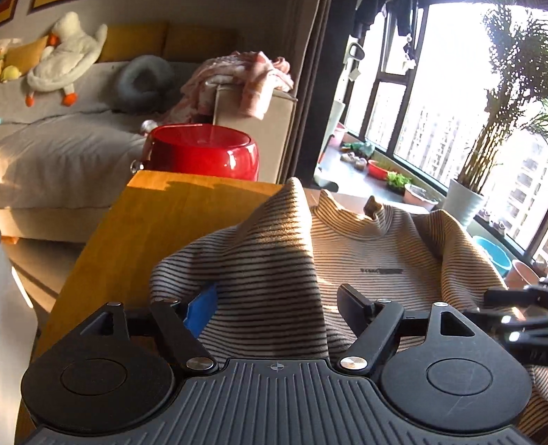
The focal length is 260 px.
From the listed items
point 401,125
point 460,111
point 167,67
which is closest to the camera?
point 167,67

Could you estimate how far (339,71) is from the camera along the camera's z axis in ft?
3.90

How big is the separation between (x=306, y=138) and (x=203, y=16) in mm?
949

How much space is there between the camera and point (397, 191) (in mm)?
2283

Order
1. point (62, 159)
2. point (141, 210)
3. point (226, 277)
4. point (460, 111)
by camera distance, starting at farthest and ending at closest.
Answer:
point (460, 111)
point (62, 159)
point (141, 210)
point (226, 277)

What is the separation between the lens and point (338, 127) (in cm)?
337.0

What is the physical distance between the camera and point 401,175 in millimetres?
2383

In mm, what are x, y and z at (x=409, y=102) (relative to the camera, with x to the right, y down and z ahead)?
(1540, -1366, 2462)

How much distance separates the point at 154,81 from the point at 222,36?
494 millimetres

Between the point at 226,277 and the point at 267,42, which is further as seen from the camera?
the point at 267,42

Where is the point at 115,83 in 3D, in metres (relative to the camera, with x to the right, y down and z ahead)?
(-0.755, -0.663, 0.945)

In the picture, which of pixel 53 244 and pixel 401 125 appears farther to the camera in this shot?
pixel 401 125

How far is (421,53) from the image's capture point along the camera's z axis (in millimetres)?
2126

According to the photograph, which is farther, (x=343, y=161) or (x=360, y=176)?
(x=343, y=161)

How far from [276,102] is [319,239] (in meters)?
0.57

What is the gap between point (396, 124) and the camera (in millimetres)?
2694

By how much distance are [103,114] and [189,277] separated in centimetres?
121.0

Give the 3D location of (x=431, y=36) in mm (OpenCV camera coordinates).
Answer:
(1726, -2057, 1920)

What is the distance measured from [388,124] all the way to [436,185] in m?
1.16

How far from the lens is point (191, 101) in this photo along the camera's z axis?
0.74 m

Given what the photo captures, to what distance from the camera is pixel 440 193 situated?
6.711 feet

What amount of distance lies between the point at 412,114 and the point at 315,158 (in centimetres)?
185.5

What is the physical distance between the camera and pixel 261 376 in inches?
2.21
